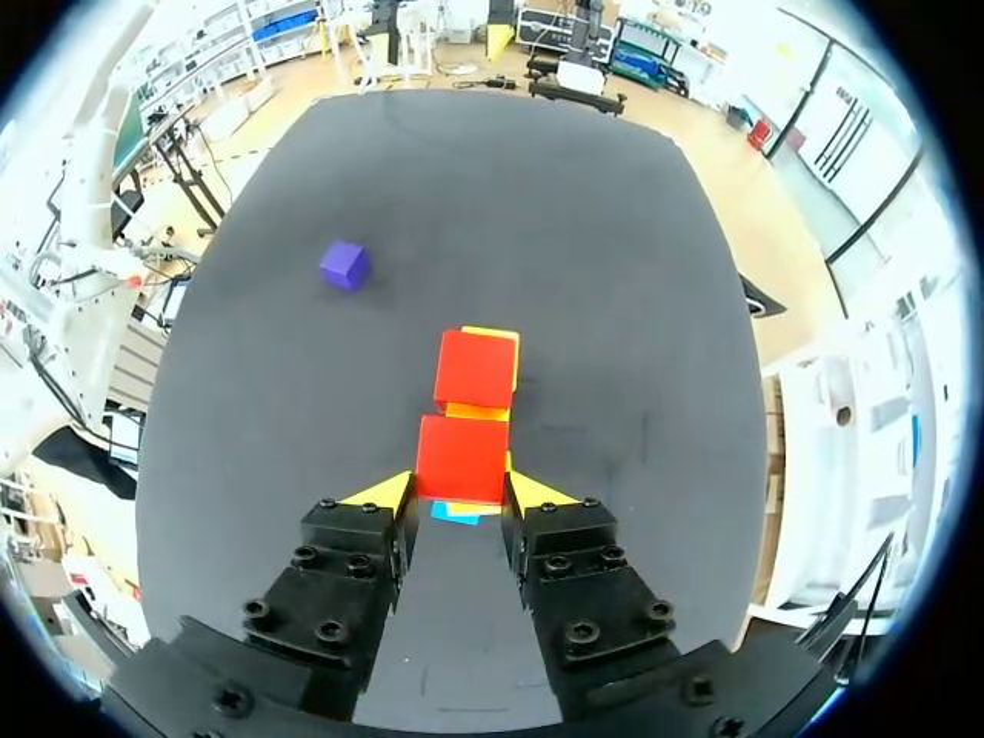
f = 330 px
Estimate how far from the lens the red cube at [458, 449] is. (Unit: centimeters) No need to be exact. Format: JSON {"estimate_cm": 11}
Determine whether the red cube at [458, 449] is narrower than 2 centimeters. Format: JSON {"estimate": false}
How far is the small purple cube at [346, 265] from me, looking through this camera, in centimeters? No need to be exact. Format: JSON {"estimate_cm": 25}
